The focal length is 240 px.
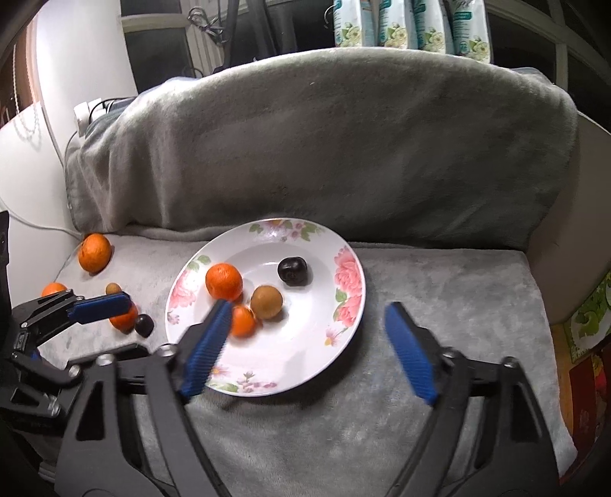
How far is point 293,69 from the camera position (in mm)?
149

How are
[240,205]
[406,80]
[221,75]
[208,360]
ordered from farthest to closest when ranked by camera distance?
[240,205] > [221,75] > [406,80] > [208,360]

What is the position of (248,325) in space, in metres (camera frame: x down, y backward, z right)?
(0.068, -0.179, -0.047)

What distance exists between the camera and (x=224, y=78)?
16.4 centimetres

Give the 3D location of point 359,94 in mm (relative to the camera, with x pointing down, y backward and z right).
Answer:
(-113, -152, 41)

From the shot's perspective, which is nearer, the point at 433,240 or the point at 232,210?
the point at 433,240

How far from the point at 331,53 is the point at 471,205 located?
0.605 ft

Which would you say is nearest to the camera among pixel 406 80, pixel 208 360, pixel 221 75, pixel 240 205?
pixel 208 360

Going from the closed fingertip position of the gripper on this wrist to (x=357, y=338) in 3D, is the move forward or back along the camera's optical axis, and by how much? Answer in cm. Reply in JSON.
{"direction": "forward", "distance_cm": 4.3}

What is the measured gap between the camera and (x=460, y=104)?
5.16 inches

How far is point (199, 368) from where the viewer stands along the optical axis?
6.9 cm

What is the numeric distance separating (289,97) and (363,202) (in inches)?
4.66

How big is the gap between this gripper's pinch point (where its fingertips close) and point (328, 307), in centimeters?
5.8

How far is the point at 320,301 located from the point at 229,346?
0.289 ft

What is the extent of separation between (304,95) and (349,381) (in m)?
0.221

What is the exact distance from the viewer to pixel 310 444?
0.380 feet

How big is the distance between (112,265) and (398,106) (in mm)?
445

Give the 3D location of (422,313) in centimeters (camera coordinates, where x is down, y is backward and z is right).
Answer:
(6.0, -17.5, 9.8)

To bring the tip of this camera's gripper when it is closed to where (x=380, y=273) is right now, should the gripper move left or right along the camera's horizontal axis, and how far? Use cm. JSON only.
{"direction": "right", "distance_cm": 6.9}

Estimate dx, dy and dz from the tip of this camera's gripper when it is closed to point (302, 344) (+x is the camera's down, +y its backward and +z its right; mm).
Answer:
(41, -35, -4)

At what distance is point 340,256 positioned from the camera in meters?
0.205

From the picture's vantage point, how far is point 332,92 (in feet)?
0.511

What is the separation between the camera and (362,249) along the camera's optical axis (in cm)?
24.2

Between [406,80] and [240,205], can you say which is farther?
[240,205]

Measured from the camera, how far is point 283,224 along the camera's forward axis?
24.6 cm

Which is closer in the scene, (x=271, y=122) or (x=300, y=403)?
(x=300, y=403)

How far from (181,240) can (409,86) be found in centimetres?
33.4
